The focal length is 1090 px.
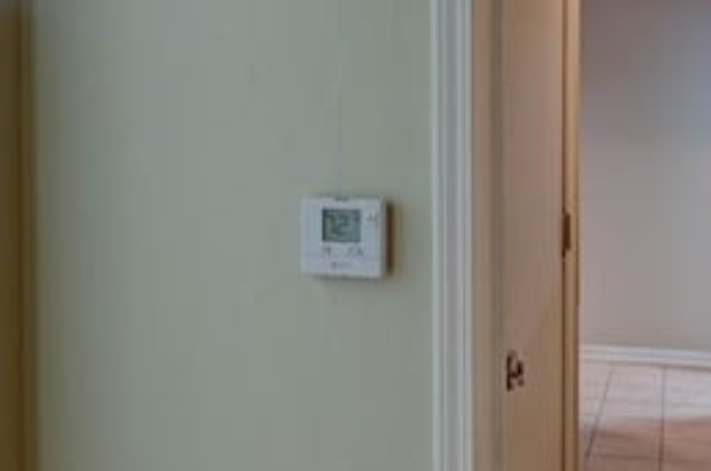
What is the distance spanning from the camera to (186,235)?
1.46 meters

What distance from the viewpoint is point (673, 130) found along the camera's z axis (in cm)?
691

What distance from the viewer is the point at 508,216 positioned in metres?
1.61

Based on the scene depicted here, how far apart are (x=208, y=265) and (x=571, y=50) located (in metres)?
1.57

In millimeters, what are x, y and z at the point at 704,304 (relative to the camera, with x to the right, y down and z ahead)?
(2081, 426, 6953)

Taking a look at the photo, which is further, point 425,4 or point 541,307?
point 541,307

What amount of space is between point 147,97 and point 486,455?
0.65m

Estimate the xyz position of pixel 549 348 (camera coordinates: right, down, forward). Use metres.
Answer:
(0.39, 0.23, 2.28)

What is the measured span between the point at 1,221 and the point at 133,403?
31 centimetres

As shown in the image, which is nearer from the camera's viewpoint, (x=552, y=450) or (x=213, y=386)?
(x=213, y=386)

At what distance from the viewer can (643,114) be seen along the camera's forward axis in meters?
6.94

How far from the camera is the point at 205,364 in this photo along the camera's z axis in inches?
57.2

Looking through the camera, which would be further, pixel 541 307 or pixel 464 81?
pixel 541 307

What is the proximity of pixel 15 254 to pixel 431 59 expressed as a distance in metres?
0.63

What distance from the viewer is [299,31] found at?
55.9 inches

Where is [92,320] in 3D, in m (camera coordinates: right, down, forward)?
(-0.37, 0.12, 1.49)

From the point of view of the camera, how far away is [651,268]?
7012 millimetres

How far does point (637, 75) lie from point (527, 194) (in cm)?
531

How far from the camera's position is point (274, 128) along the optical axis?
56.3 inches

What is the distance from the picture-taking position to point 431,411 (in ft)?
4.55

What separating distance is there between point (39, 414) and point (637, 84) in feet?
19.5
